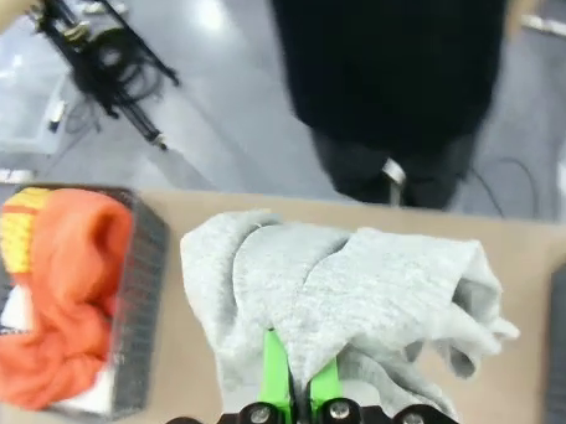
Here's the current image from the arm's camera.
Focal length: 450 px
Operator: Is the point at column 39, row 6 in excess of 250 cm from the lens?
Robot: Nope.
Operator: Say how far the point at column 507, row 393 is from the point at column 39, row 6.
Robot: Around 147.5 cm, point to point.
Operator: Is the point at column 123, row 130 more than 420 cm from where the picture was taken?
Robot: Nope.
Operator: Which object lies further away from the lens, the point at column 62, row 159 or the point at column 507, row 393?
Robot: The point at column 62, row 159 is the more distant one.
Operator: Is it the case that the point at column 464, row 91 is closer to the camera than the point at column 453, row 143?
Robot: Yep.
Operator: Tell me the distance from the viewpoint to the point at column 92, row 25.
Robot: Roughly 205.1 cm.
Operator: I'm wondering how far the point at column 92, row 25 is from the point at column 62, row 159.
Robot: 76.1 cm
